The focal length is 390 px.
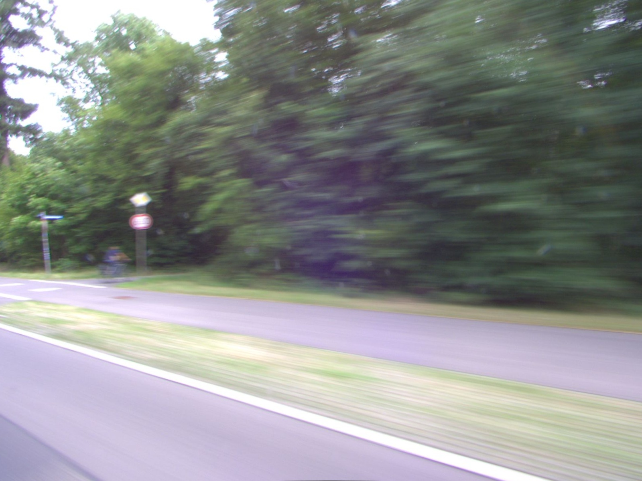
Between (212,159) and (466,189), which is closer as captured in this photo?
(466,189)

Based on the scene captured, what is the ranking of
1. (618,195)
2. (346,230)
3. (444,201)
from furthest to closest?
(346,230) > (444,201) > (618,195)

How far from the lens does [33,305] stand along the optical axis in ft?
37.1

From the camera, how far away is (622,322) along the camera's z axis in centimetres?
728

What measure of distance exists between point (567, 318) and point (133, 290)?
13.9 metres

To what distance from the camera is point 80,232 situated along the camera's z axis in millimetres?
25847

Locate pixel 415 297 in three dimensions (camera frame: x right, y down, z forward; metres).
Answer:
(2.63, 1.53, 10.82)

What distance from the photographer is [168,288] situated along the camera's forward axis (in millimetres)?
14606

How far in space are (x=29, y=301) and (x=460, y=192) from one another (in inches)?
507

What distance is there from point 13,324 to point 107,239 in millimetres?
19447

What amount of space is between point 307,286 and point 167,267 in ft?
58.4

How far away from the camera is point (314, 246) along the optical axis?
12.9m

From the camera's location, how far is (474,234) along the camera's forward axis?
9298mm

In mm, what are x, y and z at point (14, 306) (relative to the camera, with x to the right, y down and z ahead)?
(-8567, 1787, 11155)

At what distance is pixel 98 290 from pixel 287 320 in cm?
1014

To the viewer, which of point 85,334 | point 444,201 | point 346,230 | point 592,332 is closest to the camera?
point 592,332

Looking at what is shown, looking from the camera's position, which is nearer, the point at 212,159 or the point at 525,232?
the point at 525,232

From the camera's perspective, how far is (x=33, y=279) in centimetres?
2042

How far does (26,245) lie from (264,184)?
813 inches

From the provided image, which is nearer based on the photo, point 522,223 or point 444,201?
point 522,223

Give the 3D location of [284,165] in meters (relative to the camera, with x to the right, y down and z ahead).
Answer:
(-1.22, -2.41, 13.30)

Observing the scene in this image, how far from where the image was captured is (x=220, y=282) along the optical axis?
51.0 feet

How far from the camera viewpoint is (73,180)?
82.9ft
